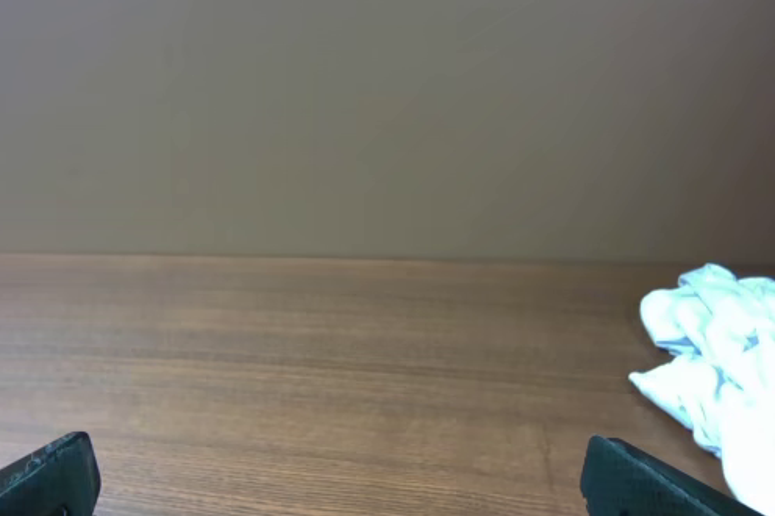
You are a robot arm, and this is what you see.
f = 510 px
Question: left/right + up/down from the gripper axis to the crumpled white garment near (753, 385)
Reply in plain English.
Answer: Aligning the claw with the crumpled white garment near (753, 385) in the end effector's frame takes 0.206 m to the right and 0.088 m down.

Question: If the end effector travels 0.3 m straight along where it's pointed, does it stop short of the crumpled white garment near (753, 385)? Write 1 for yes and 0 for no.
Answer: 0

